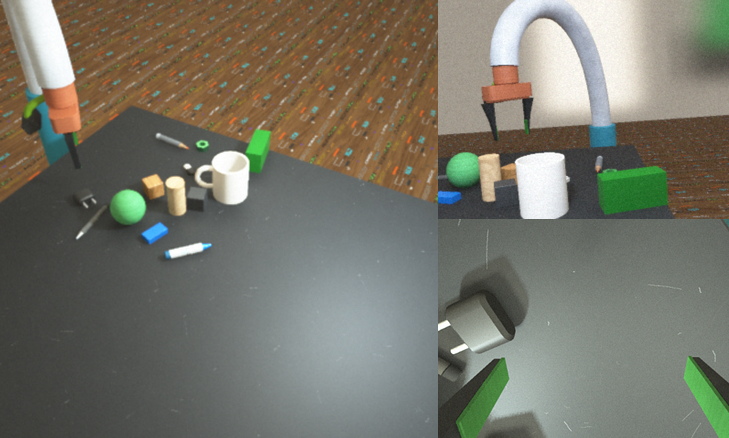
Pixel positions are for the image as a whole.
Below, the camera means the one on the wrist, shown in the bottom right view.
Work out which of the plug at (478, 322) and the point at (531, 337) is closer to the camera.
plug at (478, 322)
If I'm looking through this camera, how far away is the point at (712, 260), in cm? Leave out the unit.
13.5
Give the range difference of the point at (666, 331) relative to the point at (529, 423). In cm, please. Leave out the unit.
-4.3
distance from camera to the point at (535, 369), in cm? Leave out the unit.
17.4
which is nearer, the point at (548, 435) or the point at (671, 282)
point at (671, 282)
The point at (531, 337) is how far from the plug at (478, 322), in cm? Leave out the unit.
3.7
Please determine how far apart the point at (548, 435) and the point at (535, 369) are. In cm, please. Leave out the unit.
7.4
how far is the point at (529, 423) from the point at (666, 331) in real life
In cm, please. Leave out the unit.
14.3
